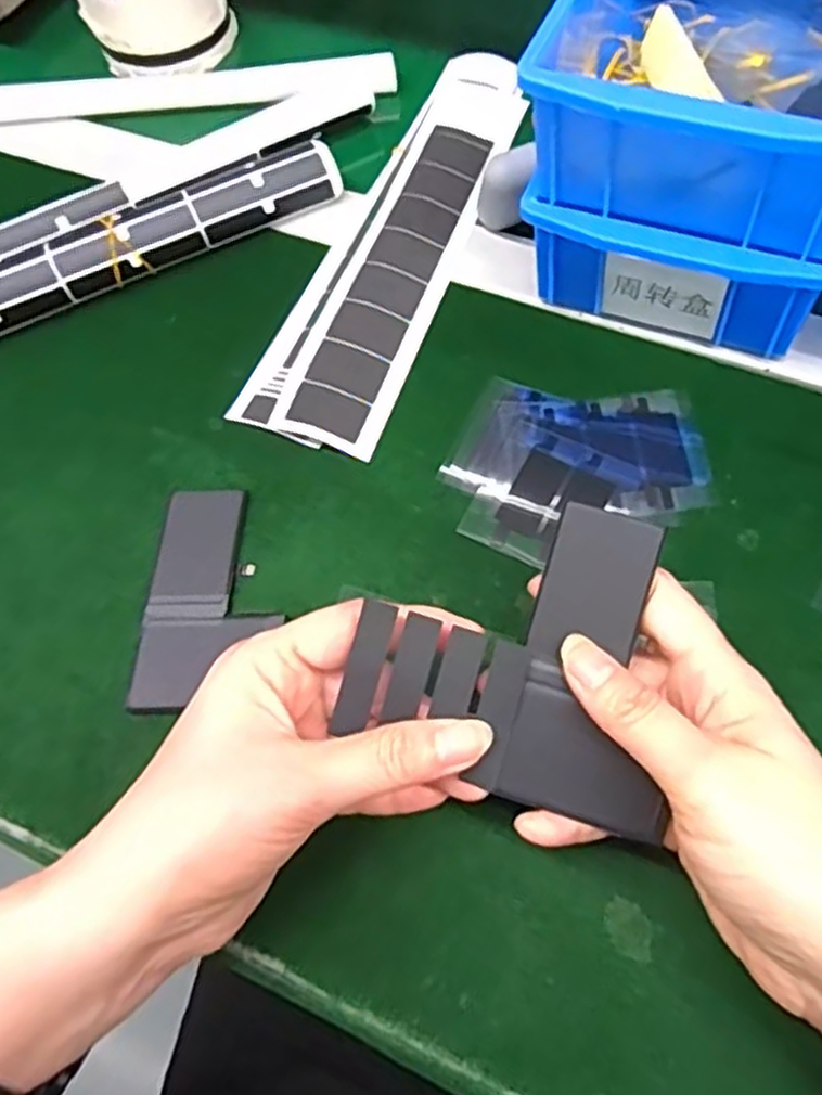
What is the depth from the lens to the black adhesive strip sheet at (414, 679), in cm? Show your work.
Edge pixels: (345, 667), (515, 718)
Physical size parallel to the image plane ≈ 5.7 cm
Size in the image = √((515 − 345)² + (718 − 667)²) = 177 px
Focal length ≈ 820 px
Depth = focal length × physical size / size in the image = 820 × 5.7 / 177 = 26.4 cm
